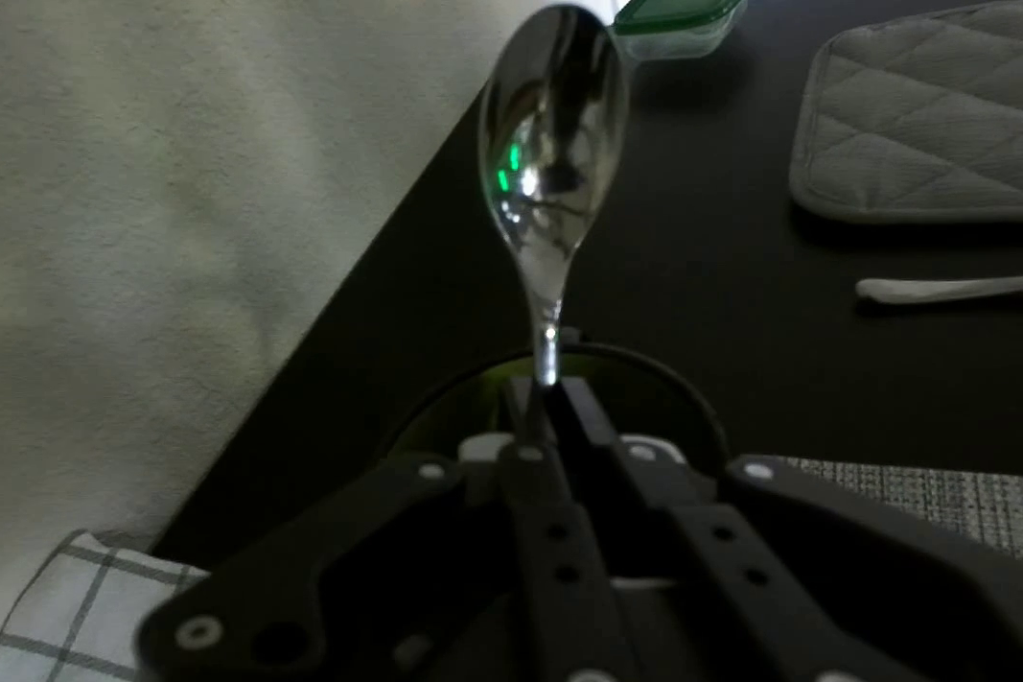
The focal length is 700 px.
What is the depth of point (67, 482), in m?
0.317
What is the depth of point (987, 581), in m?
0.094
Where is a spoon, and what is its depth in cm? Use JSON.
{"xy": [552, 113], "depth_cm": 15.9}
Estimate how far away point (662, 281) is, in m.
0.360
